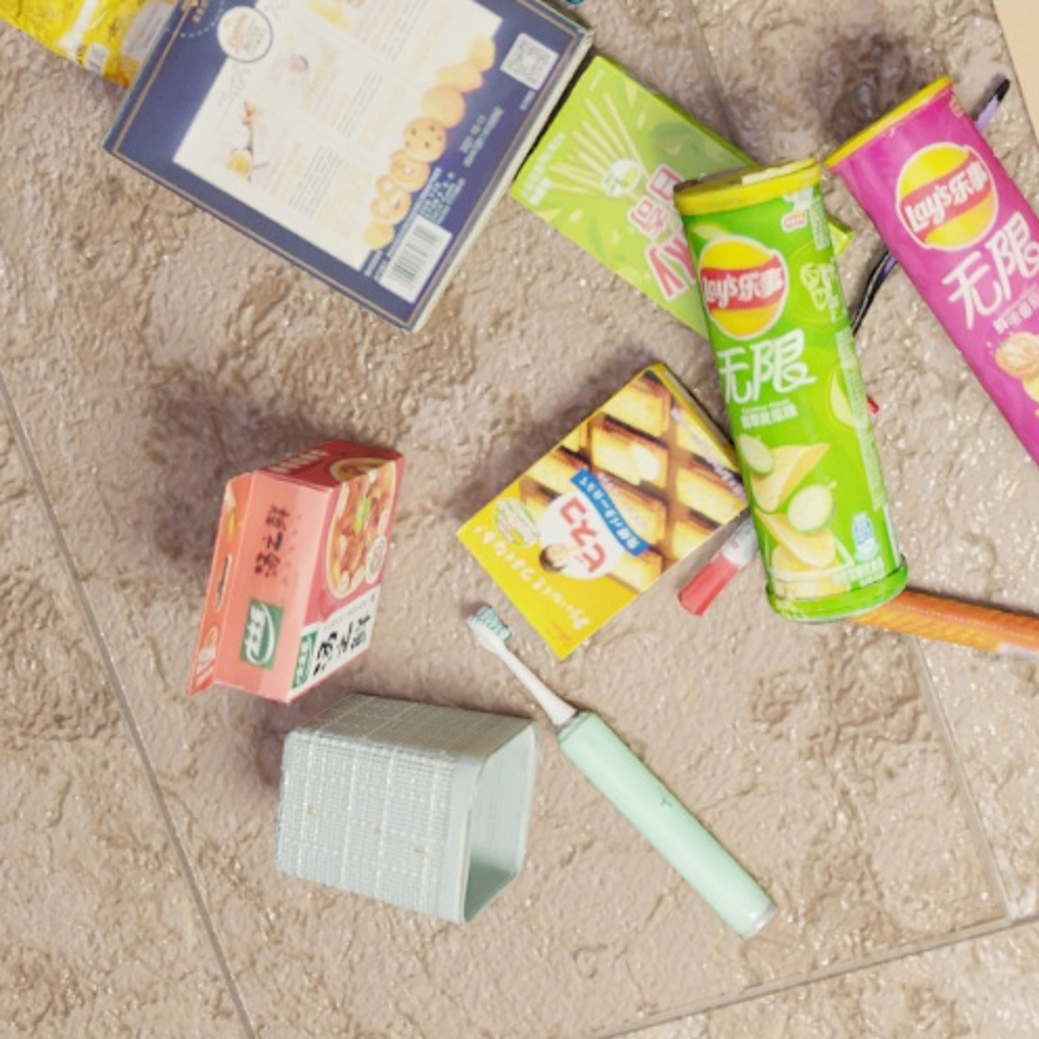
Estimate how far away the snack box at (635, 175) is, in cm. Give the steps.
Edges: (509, 188), (705, 325)
Physical size parallel to the image plane ≈ 12.0 cm
Apparent size = sqrt((705 - 509)^2 + (325 - 188)^2) = 239 px
Focal length ≈ 1920 px
Distance = focal length * physical size / apparent size = 1920 * 12.0 / 239 = 96.4 cm
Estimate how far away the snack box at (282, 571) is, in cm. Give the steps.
Edges: (327, 441), (277, 702)
Physical size parallel to the image plane ≈ 13.4 cm
Apparent size = sqrt((327 - 277)^2 + (702 - 441)^2) = 266 px
Distance = focal length * physical size / apparent size = 1920 * 13.4 / 266 = 96.7 cm
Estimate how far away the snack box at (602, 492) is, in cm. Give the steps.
Edges: (501, 594), (713, 422)
Physical size parallel to the image plane ≈ 14.0 cm
Apparent size = sqrt((713 - 501)^2 + (594 - 422)^2) = 273 px
Distance = focal length * physical size / apparent size = 1920 * 14.0 / 273 = 98.5 cm
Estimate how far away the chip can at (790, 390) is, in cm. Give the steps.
Edges: (748, 173), (840, 619)
Physical size parallel to the image plane ≈ 21.8 cm
Apparent size = sqrt((840 - 748)^2 + (619 - 173)^2) = 455 px
Distance = focal length * physical size / apparent size = 1920 * 21.8 / 455 = 92.0 cm
